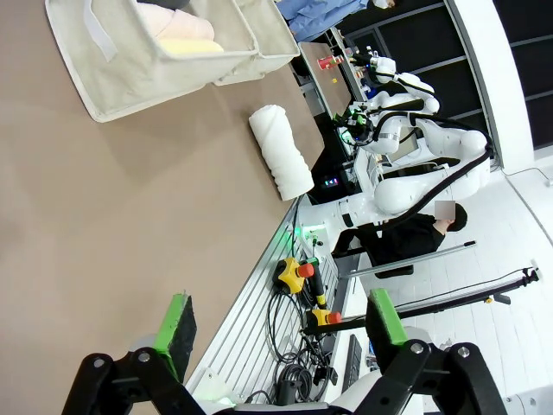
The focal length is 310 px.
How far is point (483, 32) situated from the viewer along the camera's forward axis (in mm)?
2919

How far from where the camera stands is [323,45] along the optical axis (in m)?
2.420

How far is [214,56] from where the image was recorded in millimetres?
353

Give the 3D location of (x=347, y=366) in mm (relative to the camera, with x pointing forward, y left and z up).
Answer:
(1044, -266, -568)

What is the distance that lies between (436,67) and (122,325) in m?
4.548

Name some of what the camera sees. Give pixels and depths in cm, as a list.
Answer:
- white towel (281,151): 65.7 cm

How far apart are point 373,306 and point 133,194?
329 millimetres

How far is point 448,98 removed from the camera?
3706 mm

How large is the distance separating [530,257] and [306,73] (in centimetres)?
290.6

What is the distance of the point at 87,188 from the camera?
1.002ft

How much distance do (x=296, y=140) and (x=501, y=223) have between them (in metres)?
3.484

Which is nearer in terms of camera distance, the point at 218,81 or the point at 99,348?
the point at 99,348

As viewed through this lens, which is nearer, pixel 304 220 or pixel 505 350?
pixel 304 220

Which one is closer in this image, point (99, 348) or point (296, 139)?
point (99, 348)

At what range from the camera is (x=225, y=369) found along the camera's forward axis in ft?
1.944

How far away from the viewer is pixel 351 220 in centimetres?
104.3

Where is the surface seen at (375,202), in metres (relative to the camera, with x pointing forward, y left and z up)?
(0.974, -0.320, 0.031)

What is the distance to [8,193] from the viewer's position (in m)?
0.219
